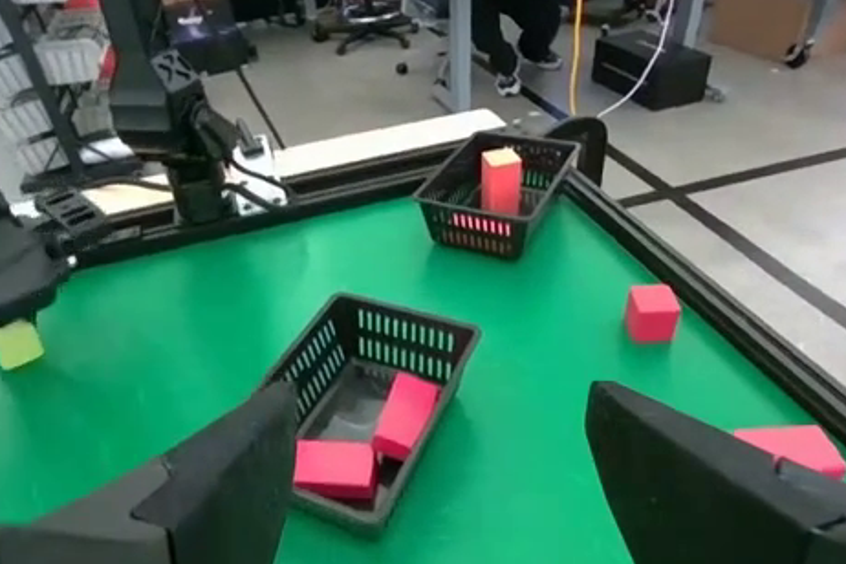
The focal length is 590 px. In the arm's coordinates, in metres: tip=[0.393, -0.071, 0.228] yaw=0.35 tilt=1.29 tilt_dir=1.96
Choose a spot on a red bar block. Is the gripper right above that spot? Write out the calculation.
Red bar block: at (409, 409)
Going straight down, the gripper lands: below the image
Gap right in the image ~ -0.019 m
Gap up in the image ~ 0.185 m
Image right, in the arm's axes = (cos(yaw), sin(yaw)) = (cos(0.35), sin(0.35)) = (0.939, 0.343)
Image up, in the arm's axes = (-sin(yaw), cos(yaw)) = (-0.343, 0.939)
Move = gap right * image right + gap up * image up = -0.019 * (0.939, 0.343) + 0.185 * (-0.343, 0.939) = (-0.081, 0.167) m
New position = tip + move = (0.393, -0.071) + (-0.081, 0.167) = (0.312, 0.096) m
Length of the move = sqrt((-0.081)**2 + 0.167**2) = 0.186 m
Lined up (within 0.02 m)? 0.186 >= 0.02, so no
